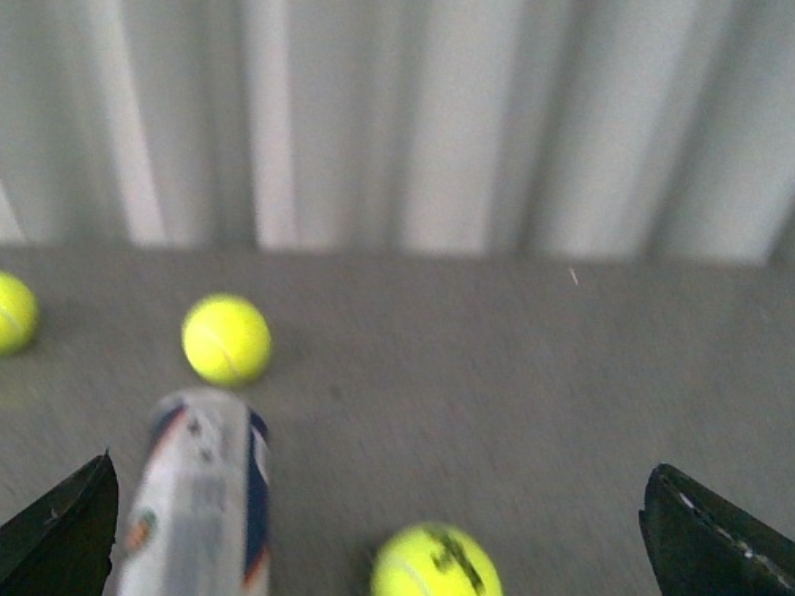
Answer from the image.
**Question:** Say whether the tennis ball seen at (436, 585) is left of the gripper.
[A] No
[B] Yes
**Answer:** A

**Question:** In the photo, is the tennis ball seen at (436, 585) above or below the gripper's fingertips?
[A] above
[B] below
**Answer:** B

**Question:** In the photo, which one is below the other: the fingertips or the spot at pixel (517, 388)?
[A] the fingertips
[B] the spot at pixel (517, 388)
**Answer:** A

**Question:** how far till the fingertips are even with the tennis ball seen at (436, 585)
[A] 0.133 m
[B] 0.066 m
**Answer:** A

